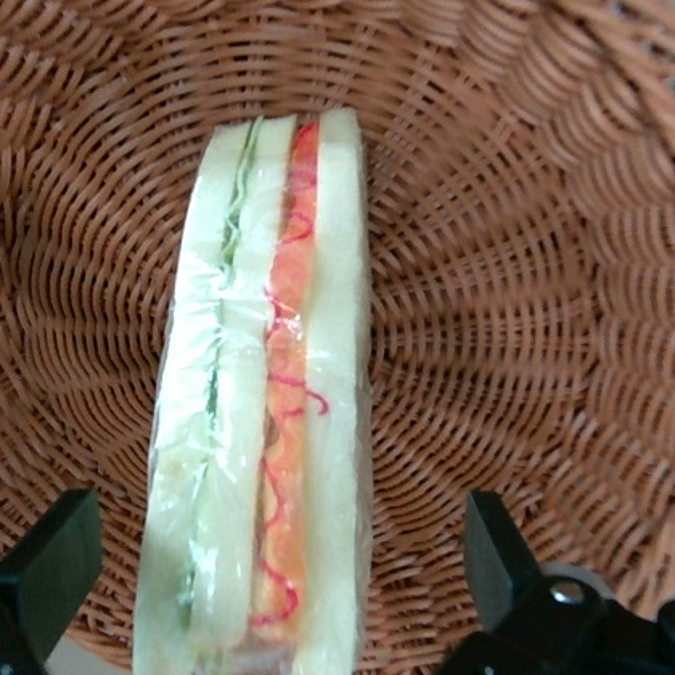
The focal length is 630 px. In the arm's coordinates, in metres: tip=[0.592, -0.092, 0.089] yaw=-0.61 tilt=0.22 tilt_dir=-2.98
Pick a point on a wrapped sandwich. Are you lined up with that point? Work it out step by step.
Wrapped sandwich: at (264, 436)
Spot straight below the gripper: (287, 498)
Error right in the picture: about -0.002 m
Error up in the picture: about 0.025 m
Picture right, in the arm's axes = (cos(yaw), sin(yaw)) = (cos(-0.61), sin(-0.61)) = (0.820, -0.573)
Picture up, in the arm's axes = (-sin(yaw), cos(yaw)) = (0.573, 0.820)
Move = error right * picture right + error up * picture up = -0.002 * (0.820, -0.573) + 0.025 * (0.573, 0.820) = (0.013, 0.022) m
Target = tip + move = (0.592, -0.092) + (0.013, 0.022) = (0.605, -0.070) m
Length of the move = sqrt(0.013^2 + 0.022^2) = 0.026 m
Lined up (within 0.02 m)? 0.026 >= 0.02, so no
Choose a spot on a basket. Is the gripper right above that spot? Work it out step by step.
Basket: at (587, 277)
Spot straight below the gripper: (287, 498)
Error right in the picture: about 0.087 m
Error up in the picture: about 0.043 m
Picture right, in the arm's axes = (cos(yaw), sin(yaw)) = (cos(-0.61), sin(-0.61)) = (0.820, -0.573)
Picture up, in the arm's axes = (-sin(yaw), cos(yaw)) = (0.573, 0.820)
Move = error right * picture right + error up * picture up = 0.087 * (0.820, -0.573) + 0.043 * (0.573, 0.820) = (0.096, -0.015) m
Target = tip + move = (0.592, -0.092) + (0.096, -0.015) = (0.688, -0.107) m
Length of the move = sqrt(0.096^2 + (-0.015)^2) = 0.097 m
Lined up (within 0.02 m)? 0.097 >= 0.02, so no
